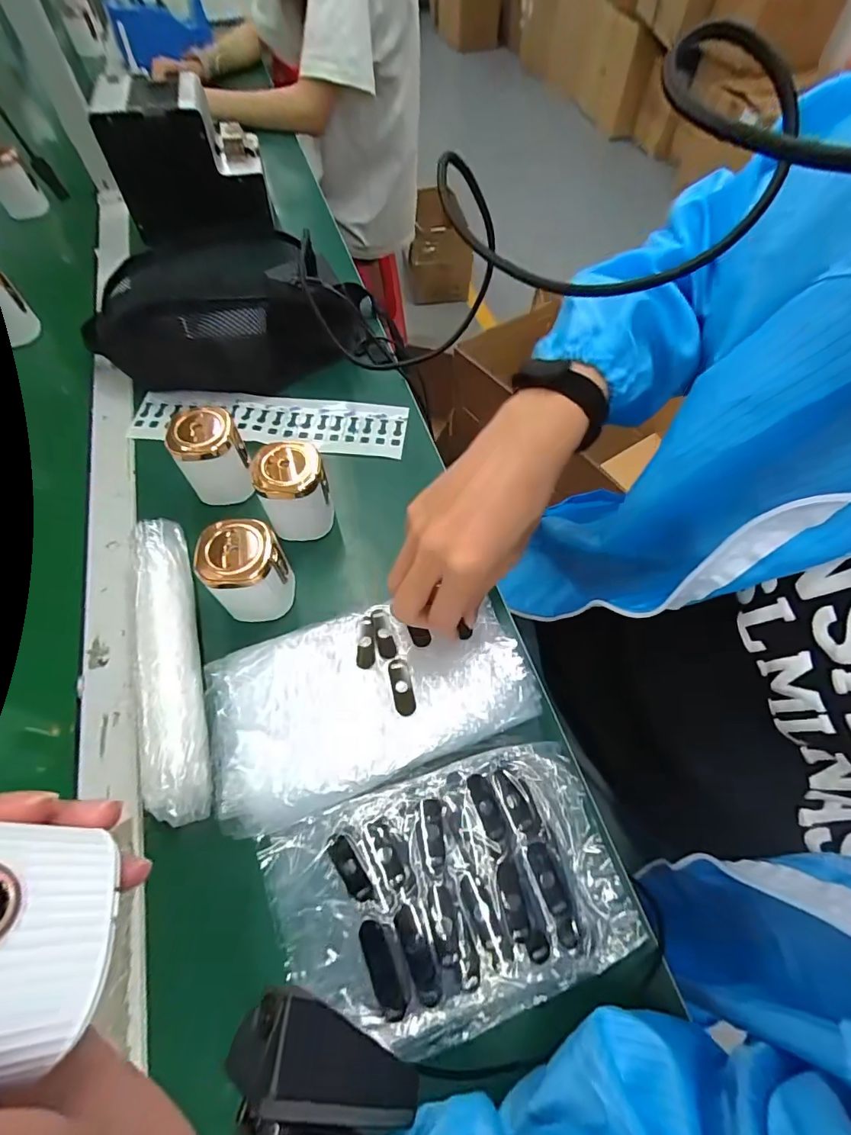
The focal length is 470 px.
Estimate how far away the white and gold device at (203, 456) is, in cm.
41.8
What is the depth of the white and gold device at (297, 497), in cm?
39.6
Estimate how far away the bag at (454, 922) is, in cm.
28.7
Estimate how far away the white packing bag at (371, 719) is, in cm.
33.5
